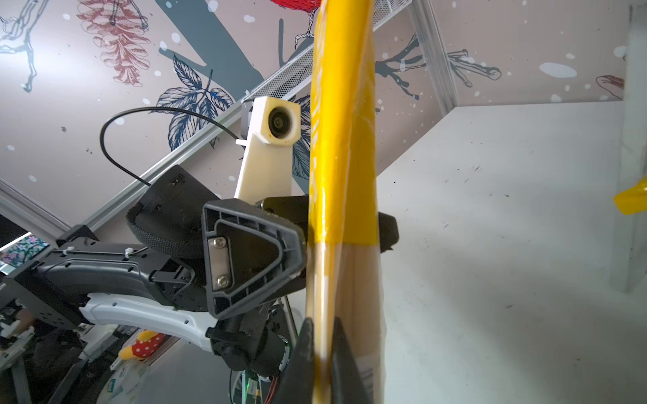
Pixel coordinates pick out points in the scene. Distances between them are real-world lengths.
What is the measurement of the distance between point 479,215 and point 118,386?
36.69 inches

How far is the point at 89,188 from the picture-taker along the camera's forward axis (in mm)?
517

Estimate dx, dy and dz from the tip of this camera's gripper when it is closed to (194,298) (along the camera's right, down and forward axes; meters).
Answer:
(-0.139, 0.052, 0.154)

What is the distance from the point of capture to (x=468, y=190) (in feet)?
1.498

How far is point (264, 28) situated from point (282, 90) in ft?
0.465

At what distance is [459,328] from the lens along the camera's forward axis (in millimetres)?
304

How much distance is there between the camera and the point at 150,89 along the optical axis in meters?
0.504

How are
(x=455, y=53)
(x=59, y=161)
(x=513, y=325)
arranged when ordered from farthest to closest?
(x=455, y=53), (x=59, y=161), (x=513, y=325)

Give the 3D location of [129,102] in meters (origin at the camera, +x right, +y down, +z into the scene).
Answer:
(-0.422, -0.197, 0.498)

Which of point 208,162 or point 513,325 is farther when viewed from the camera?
point 208,162

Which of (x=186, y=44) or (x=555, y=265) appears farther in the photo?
(x=186, y=44)

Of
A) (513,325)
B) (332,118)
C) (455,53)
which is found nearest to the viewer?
(332,118)

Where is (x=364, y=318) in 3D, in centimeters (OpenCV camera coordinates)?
(1.5, 4.1, 8.4)

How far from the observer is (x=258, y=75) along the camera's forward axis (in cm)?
56.3

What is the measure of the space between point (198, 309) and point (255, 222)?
0.680 ft

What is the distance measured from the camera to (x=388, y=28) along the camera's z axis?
0.630 metres

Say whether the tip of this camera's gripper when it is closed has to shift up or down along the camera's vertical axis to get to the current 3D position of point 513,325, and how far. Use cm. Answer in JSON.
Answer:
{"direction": "down", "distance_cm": 9.4}

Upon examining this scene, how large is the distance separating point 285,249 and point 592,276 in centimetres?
37.7

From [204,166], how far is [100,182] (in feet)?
0.723

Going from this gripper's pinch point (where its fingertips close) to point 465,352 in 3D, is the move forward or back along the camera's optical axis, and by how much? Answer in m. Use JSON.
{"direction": "forward", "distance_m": 0.188}

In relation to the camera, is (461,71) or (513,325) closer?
(513,325)

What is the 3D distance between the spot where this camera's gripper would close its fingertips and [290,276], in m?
0.023

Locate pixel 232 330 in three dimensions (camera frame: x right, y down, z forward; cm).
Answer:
(-13.3, 18.3, 33.6)

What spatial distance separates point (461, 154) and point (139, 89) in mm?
746

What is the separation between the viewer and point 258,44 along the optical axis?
21.43 inches

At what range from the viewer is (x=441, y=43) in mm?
655

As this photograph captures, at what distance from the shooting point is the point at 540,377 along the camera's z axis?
0.235 m
